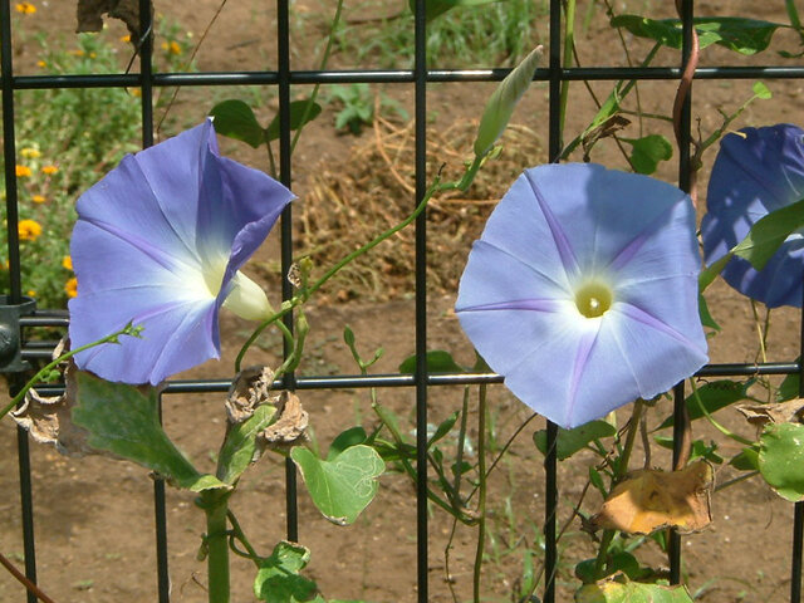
Question: How far from the camera would you say the green leaf seen at (706, 32) is (mm)? Roughly is fine. Digits only.
Answer: 754

